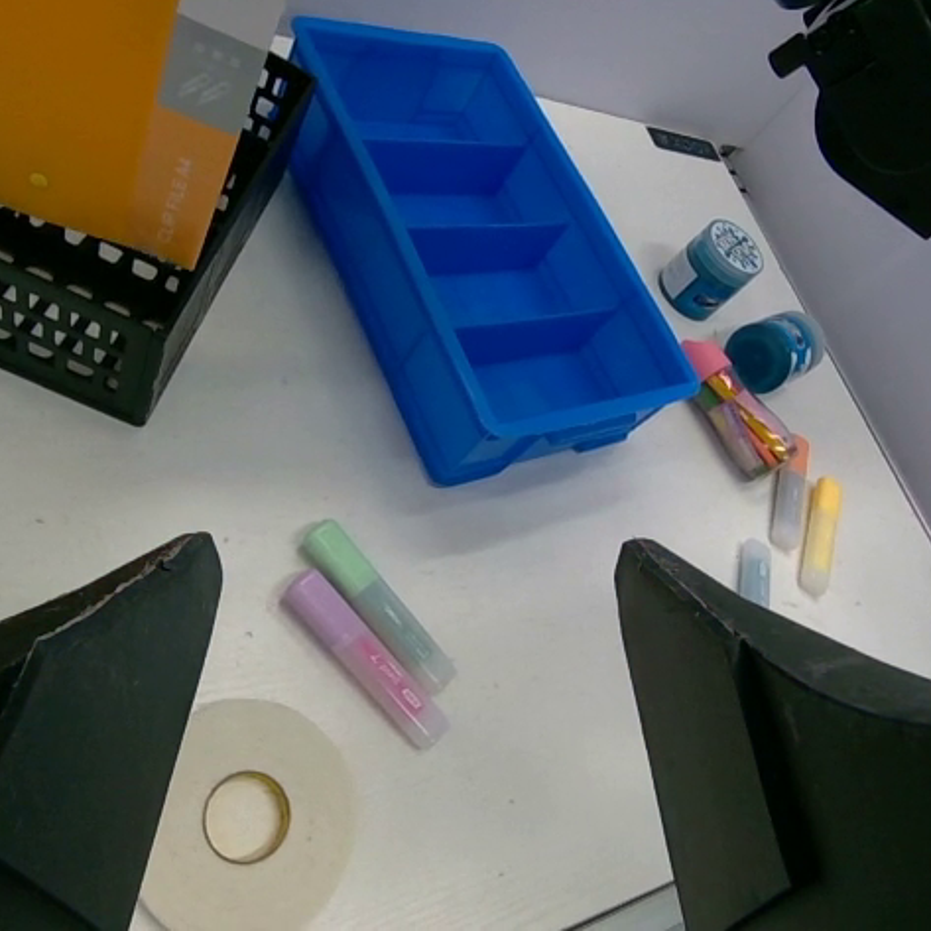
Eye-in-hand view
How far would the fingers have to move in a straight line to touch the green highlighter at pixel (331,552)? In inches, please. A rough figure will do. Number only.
12
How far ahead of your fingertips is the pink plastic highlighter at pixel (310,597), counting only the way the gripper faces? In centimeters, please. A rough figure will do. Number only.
13
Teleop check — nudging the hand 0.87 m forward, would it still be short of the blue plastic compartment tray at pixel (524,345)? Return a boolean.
False
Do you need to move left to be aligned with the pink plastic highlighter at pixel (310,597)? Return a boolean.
True
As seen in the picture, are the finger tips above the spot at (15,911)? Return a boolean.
True
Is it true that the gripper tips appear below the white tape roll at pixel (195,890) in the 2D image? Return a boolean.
False
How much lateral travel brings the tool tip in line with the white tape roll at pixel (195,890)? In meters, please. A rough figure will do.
0.11 left
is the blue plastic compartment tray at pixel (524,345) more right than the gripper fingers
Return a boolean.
True
